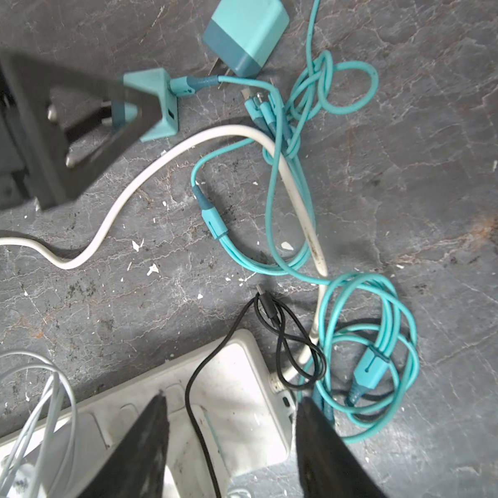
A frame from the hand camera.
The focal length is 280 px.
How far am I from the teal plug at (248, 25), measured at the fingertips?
0.205 m
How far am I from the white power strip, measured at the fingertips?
0.102 m
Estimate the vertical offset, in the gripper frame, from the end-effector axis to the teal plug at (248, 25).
up by 0.127 m
